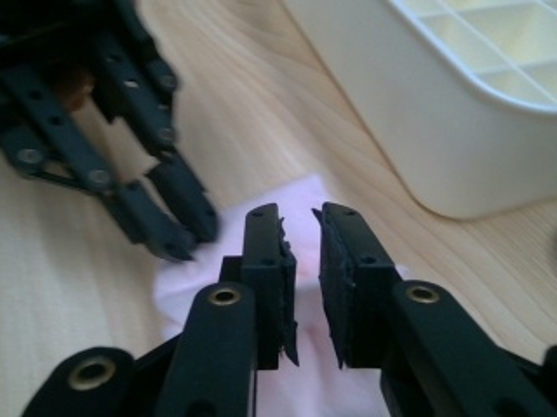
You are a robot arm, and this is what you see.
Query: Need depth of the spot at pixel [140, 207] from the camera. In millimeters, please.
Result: 142 millimeters
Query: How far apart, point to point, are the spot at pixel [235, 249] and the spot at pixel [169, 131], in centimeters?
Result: 5.6 centimeters
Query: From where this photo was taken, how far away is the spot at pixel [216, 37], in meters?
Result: 0.287 meters
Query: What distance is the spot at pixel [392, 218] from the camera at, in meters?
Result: 0.195 meters
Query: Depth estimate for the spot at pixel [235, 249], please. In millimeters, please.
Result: 160 millimeters
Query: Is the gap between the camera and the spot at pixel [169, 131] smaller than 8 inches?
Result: yes
